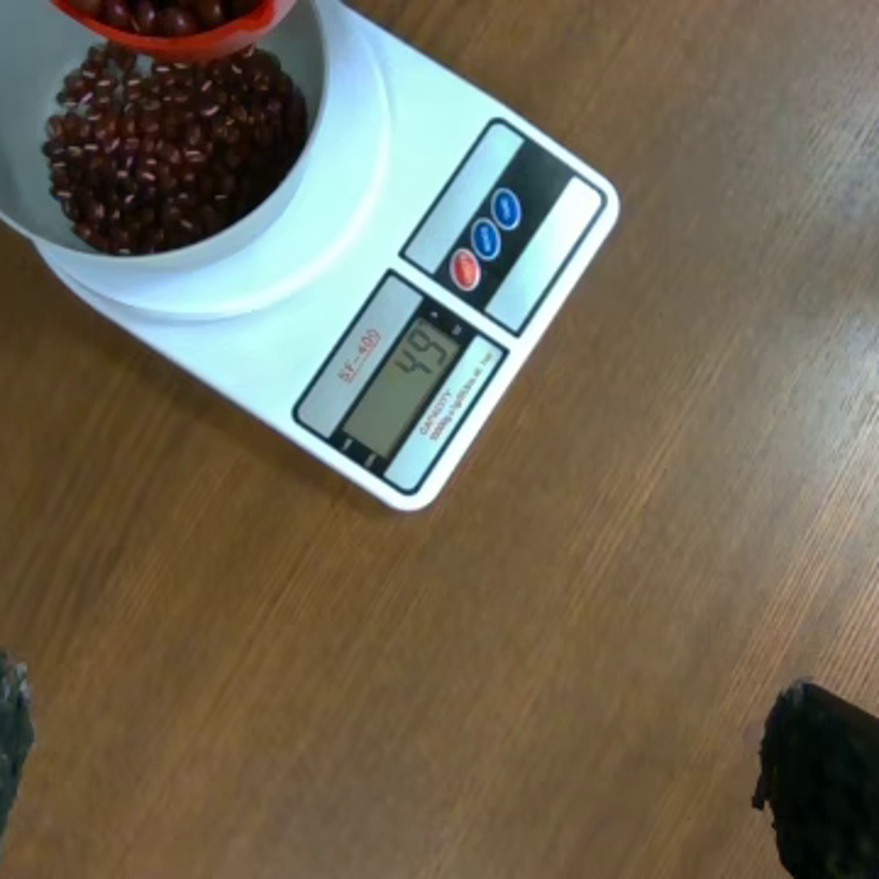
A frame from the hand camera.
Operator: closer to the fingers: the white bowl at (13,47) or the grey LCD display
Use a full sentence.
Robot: For the white bowl versus the grey LCD display, the item nearer the tool tip is the grey LCD display.
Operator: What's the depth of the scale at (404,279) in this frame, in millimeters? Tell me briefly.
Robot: The camera is separated from the scale by 301 millimeters.
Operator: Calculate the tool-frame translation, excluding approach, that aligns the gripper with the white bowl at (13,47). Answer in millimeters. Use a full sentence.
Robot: Move the gripper 132 millimeters to the left and 75 millimeters up.
